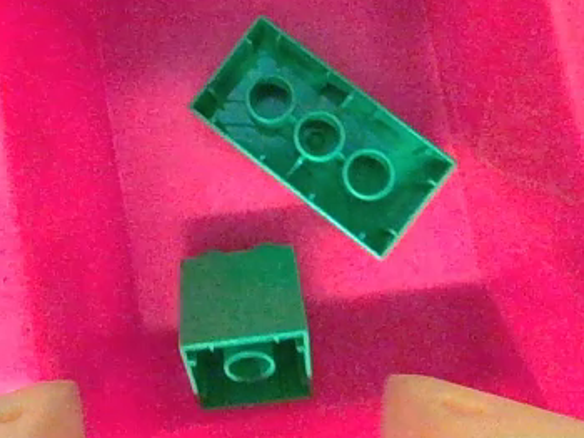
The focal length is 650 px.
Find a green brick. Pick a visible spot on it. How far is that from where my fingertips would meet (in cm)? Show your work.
Where the fingertips would meet: pixel (233, 410), depth ≈ 9.3 cm
Green brick: pixel (356, 162), depth ≈ 17.0 cm
Ahead = object depth - fingertip depth = 17.0 - 9.3 = 7.7 cm
Right of the fingertips ≈ 3.3 cm
Down from the fingertips ≈ -3.5 cm
Total distance = sqrt(ahead^2 + right^2 + down^2) = sqrt(7.7^2 + 3.3^2 + (-3.5)^2) = 9.1 cm
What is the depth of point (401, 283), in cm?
18.6
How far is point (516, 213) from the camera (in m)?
0.148
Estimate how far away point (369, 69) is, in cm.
18.9
